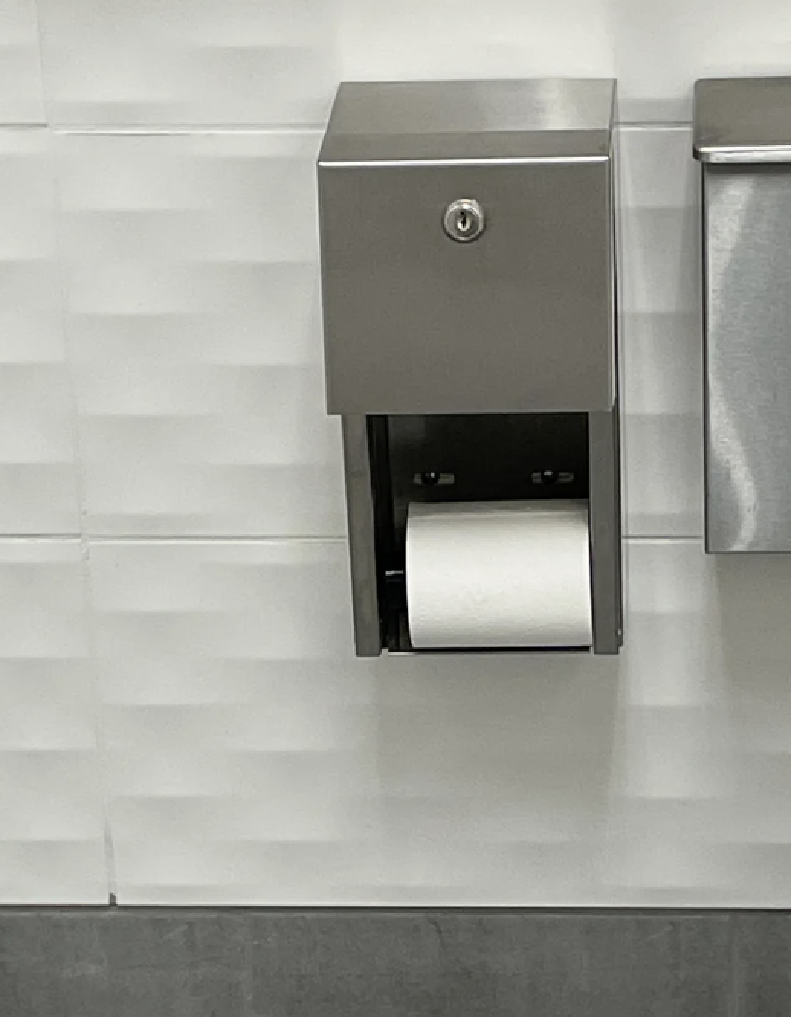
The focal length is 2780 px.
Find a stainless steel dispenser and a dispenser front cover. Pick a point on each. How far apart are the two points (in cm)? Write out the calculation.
Stainless steel dispenser: at (469, 315), depth ≈ 148.3 cm
Dispenser front cover: at (472, 289), depth ≈ 148.0 cm
Difference across the image ≈ 1.4 cm
Depth difference = 148.3 − 148.0 = 0.3 cm
Total distance = √(difference across the image² + depth difference²) = √(1.4² + 0.3²) = 1.4 cm
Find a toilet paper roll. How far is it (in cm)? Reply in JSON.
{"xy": [498, 574], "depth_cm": 157.1}
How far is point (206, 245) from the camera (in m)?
1.62
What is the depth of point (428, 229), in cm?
147.1
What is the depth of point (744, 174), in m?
1.48
